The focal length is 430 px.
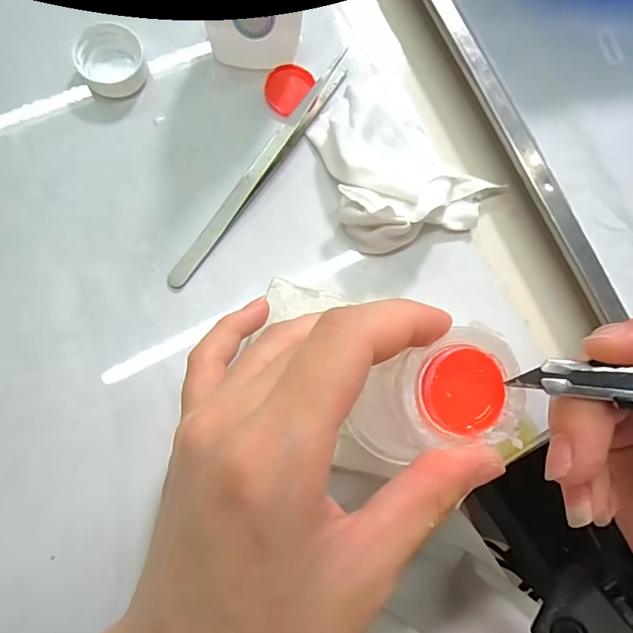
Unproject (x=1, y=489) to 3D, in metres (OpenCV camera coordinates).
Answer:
(-0.124, 0.068, 0.171)

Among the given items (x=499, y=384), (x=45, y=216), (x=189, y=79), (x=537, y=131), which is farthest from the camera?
(x=537, y=131)

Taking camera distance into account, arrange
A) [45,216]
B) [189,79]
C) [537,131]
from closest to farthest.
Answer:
[45,216]
[189,79]
[537,131]

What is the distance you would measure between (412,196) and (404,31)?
0.335 ft

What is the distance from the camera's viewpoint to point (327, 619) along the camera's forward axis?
100 millimetres

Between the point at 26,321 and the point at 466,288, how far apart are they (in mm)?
196

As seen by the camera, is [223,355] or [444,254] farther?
[444,254]

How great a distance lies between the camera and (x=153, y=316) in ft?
0.621

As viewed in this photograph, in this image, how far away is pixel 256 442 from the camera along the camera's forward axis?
9.3 centimetres

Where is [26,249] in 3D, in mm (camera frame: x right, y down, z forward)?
(-124, -29, 187)

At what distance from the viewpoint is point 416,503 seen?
11.6 centimetres

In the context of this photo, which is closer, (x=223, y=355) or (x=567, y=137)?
(x=223, y=355)

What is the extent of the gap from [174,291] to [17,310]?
0.063 meters

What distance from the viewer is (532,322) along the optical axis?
0.212 meters

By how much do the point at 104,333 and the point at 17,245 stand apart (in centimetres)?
5.4

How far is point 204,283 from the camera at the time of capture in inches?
7.67

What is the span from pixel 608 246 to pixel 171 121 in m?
0.226

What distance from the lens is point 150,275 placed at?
0.193m

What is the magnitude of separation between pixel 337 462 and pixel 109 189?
156 millimetres

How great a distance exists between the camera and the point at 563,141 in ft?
0.754

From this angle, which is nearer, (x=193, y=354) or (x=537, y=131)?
(x=193, y=354)

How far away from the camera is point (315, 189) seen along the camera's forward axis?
20.9 cm

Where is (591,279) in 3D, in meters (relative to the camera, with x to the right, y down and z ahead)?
(0.126, -0.017, 0.199)
